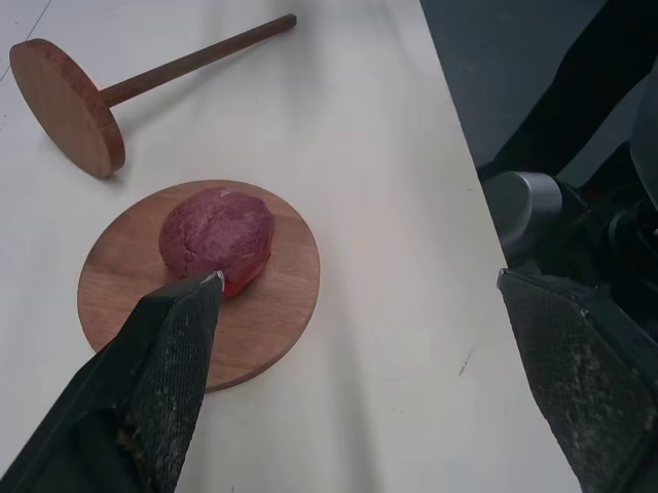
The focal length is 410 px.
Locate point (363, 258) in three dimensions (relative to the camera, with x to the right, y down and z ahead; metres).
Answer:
(0.022, 0.007, 0.264)

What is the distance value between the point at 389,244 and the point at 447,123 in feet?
0.458

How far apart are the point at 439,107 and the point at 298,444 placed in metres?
0.290

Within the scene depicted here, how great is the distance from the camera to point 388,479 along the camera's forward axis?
20.0 centimetres

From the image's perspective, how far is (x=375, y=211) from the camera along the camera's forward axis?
11.26 inches

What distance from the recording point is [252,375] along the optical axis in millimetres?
217

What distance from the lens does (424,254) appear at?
0.269 meters

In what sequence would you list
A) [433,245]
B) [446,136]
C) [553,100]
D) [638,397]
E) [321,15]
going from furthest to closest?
1. [553,100]
2. [321,15]
3. [446,136]
4. [433,245]
5. [638,397]

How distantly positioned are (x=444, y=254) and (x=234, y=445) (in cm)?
17.0

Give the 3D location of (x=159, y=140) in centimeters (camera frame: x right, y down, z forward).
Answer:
(-13.0, -8.3, 31.0)

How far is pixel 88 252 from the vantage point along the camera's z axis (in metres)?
0.256

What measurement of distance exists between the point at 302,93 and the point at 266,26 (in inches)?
3.51

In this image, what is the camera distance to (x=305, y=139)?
0.320 meters

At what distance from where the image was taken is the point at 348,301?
0.248 m

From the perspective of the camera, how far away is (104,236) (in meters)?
0.252

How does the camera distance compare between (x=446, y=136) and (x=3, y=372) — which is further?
(x=446, y=136)

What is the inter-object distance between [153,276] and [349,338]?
0.121m

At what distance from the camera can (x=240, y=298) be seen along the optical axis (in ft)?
0.770

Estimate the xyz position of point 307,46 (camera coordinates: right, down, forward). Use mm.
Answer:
(-20, -194, 386)

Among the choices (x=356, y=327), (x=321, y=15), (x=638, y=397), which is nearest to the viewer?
(x=638, y=397)

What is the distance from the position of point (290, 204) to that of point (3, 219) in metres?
0.191

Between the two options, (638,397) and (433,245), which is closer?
(638,397)

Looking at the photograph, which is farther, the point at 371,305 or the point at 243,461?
the point at 371,305
